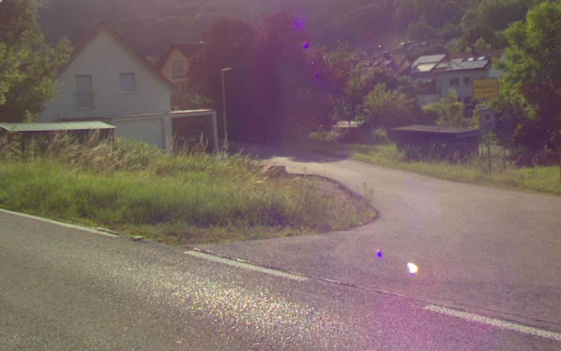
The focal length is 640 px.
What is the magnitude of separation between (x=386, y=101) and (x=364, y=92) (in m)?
9.24

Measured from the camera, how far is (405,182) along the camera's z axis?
1890cm

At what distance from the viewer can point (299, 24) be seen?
1901 inches

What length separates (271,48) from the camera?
4703cm

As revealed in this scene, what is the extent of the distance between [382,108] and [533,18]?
63.6 feet

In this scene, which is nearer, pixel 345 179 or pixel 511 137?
pixel 345 179

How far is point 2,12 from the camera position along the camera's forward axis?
2568cm

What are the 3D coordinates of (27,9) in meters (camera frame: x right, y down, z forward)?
(-10.12, -6.49, 25.91)

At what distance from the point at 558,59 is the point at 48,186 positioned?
29079mm

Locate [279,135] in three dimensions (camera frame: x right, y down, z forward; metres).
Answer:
(-0.06, -2.73, 44.78)

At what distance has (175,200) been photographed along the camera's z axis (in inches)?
379

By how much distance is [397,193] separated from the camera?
15.2 m

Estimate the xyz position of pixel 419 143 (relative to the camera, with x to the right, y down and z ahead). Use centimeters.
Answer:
(631, -141, 2857)

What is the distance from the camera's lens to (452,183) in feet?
58.8

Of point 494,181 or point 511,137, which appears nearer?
point 494,181

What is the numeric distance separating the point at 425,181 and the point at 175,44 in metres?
64.4

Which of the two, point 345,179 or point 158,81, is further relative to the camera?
point 158,81

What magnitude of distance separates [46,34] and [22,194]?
69.4 feet

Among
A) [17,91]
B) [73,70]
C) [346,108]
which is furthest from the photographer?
[346,108]

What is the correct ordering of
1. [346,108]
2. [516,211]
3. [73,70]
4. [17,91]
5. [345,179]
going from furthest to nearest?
[346,108] > [73,70] > [17,91] > [345,179] > [516,211]

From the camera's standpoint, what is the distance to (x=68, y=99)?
41513 millimetres

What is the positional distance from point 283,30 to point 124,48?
12.0 m

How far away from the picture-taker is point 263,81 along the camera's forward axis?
45969 mm
